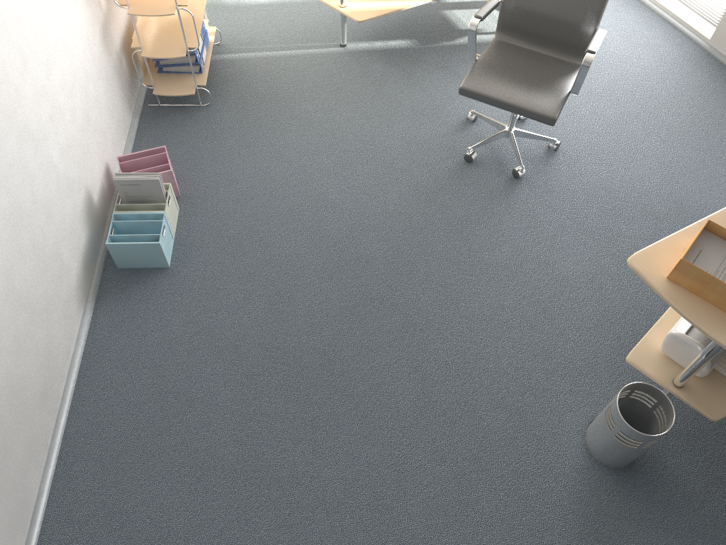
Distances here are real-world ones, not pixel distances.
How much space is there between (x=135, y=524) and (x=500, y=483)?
141 cm

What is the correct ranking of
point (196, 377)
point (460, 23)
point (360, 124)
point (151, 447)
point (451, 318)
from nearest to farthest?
point (151, 447) < point (196, 377) < point (451, 318) < point (360, 124) < point (460, 23)

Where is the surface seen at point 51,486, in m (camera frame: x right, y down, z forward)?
(-1.21, 0.83, 2.44)

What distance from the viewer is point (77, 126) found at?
2.82 m

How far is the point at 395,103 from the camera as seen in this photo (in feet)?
12.2

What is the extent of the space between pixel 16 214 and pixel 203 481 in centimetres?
122

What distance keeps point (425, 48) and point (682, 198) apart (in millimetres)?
1797

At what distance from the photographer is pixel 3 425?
216cm

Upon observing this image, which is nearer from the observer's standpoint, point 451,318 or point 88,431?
point 88,431

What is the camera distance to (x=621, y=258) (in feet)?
10.3

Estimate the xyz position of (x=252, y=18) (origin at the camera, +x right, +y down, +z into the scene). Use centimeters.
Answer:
(-74, -168, 417)

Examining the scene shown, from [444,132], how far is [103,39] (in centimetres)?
186

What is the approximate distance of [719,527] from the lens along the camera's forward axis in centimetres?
241

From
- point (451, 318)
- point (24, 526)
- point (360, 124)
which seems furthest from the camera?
point (360, 124)

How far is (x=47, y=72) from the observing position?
2.53 metres

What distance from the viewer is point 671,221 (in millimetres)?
3266

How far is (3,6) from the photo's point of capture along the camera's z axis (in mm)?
2204

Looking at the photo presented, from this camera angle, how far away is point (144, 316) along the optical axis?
9.44ft

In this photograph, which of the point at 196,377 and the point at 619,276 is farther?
the point at 619,276

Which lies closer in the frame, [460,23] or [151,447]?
[151,447]

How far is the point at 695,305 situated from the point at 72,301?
246cm

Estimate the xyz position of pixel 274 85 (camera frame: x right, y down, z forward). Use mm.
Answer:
(-537, -1128, 3796)

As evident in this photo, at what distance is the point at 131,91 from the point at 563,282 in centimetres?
258
